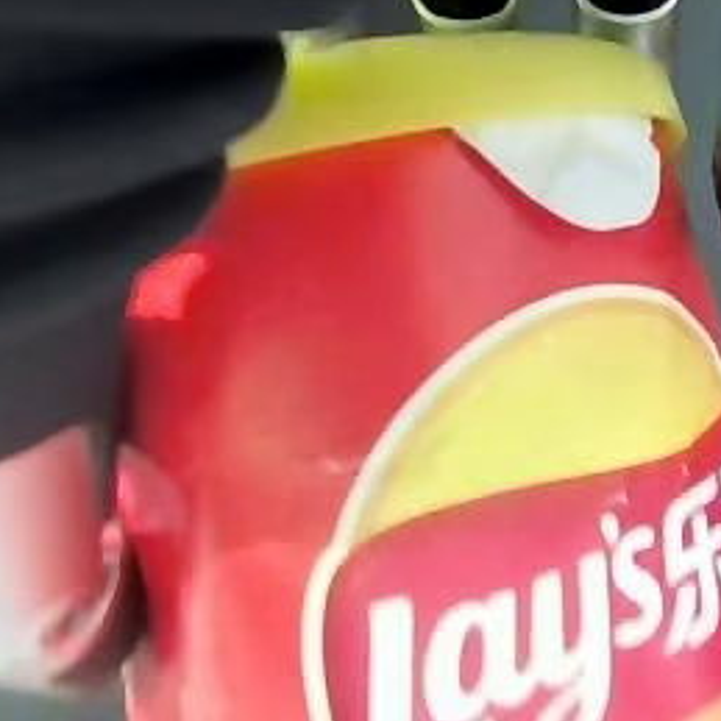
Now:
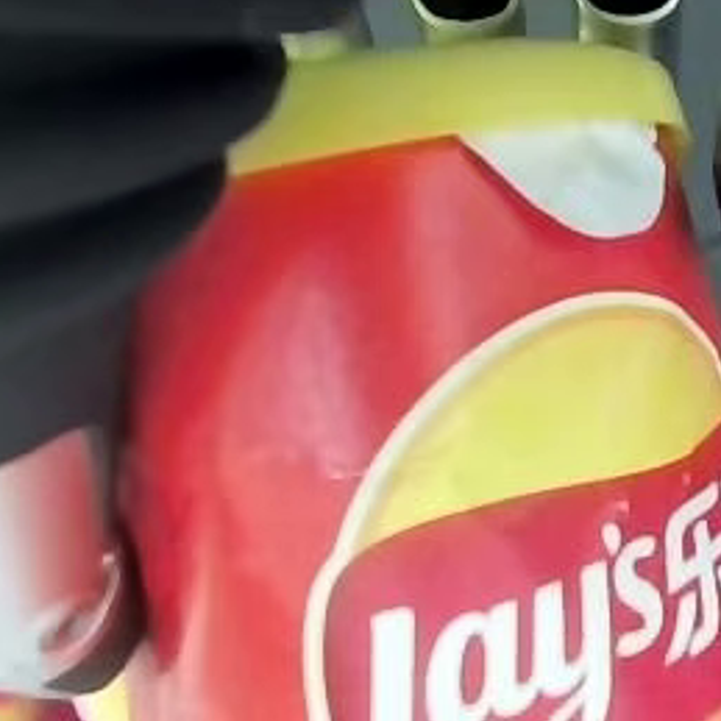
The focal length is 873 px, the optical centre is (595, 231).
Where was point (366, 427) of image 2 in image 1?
moved
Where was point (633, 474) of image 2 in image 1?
moved
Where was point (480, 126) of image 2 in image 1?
moved
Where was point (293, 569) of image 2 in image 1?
moved
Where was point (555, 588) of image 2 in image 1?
moved
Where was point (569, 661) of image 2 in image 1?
moved
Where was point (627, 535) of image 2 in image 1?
moved
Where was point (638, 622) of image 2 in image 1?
moved
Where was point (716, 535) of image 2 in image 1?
on the gripper
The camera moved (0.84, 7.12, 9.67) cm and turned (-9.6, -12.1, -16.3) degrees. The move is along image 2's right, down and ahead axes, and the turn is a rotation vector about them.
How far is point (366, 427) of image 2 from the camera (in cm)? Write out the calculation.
Match in image 1: it moved, so can't triangulate
Estimated depth: about 7.5 cm
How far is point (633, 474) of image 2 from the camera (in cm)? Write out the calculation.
Match in image 1: it moved, so can't triangulate
Estimated depth: about 8.2 cm
